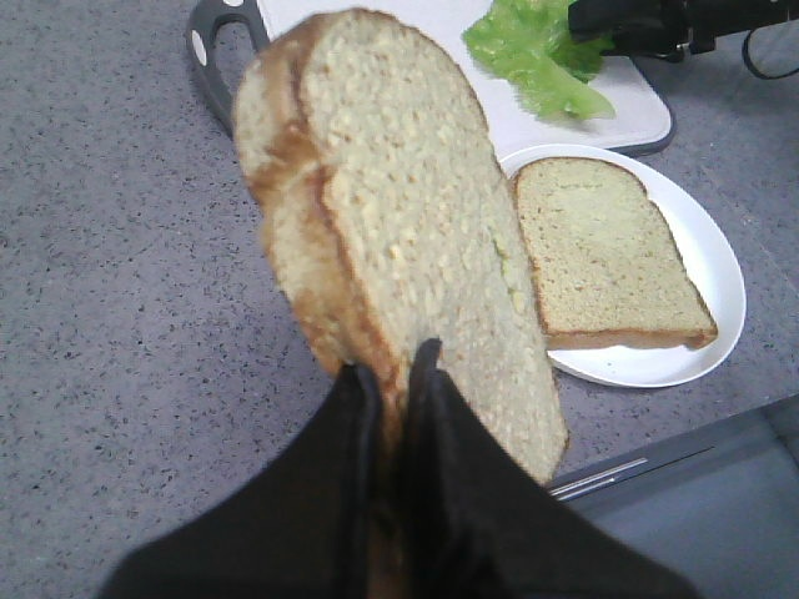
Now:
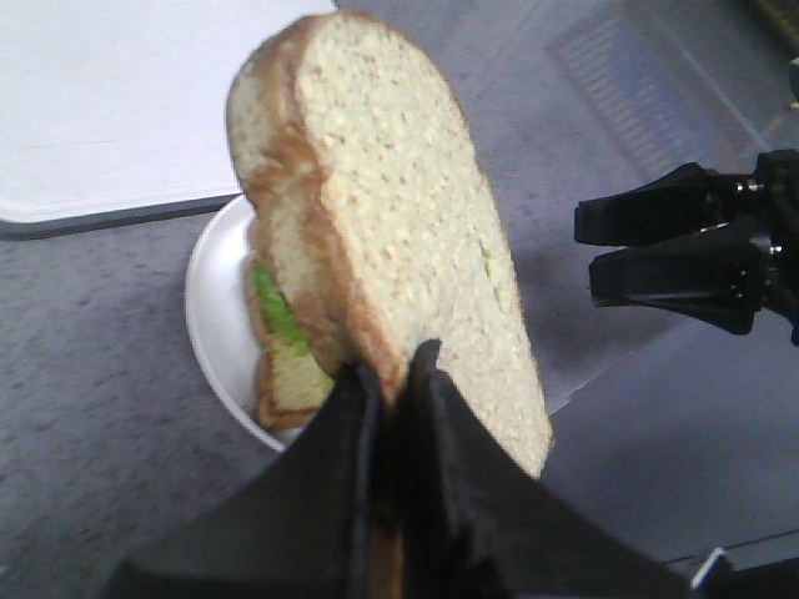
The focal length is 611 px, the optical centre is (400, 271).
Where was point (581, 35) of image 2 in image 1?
out of view
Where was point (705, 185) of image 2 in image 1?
out of view
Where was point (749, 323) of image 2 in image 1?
out of view
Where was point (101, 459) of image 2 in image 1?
hidden
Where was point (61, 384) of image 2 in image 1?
hidden
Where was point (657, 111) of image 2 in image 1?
out of view
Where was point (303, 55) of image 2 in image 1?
moved
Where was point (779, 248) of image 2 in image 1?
out of view
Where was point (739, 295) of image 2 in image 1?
out of view
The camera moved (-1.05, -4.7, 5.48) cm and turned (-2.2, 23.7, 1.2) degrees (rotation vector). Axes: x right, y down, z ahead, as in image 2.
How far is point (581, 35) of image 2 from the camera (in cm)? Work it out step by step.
Match in image 1: out of view, so can't triangulate
Depth ≈ 79.9 cm
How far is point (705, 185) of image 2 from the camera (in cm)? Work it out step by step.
Match in image 1: out of view, so can't triangulate
Depth ≈ 33.2 cm
